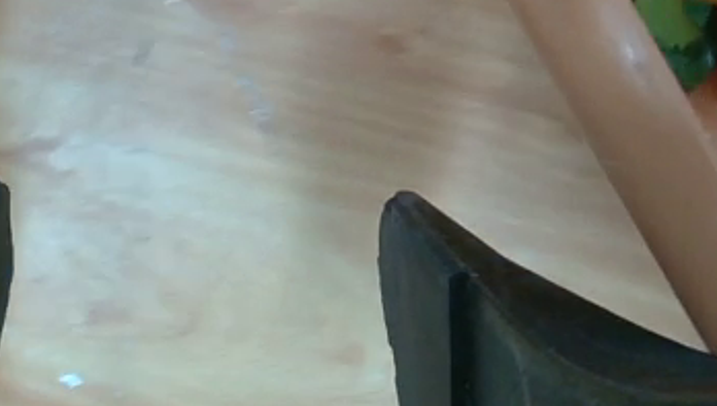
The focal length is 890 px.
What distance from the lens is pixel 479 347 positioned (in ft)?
0.30

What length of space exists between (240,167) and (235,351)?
0.180 ft

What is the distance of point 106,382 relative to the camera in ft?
0.88

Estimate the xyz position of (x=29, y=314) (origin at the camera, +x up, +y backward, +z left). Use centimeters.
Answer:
(-3.4, -26.5, 10.1)

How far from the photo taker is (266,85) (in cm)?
24.8

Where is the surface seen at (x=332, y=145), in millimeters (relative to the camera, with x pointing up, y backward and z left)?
(17, -251, 8)

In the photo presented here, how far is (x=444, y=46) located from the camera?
0.24 meters

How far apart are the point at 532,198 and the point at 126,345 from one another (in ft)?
0.41

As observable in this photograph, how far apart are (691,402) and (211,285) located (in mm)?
218

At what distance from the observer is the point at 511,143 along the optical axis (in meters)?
0.25

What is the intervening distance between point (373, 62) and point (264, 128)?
3.6cm

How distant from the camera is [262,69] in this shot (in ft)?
0.81

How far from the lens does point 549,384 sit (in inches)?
2.87

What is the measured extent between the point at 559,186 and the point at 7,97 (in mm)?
160

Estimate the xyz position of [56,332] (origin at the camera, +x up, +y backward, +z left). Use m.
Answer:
(-0.040, -0.265, 0.092)

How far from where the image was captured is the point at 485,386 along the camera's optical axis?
90 millimetres

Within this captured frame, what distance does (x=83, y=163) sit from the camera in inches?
10.01
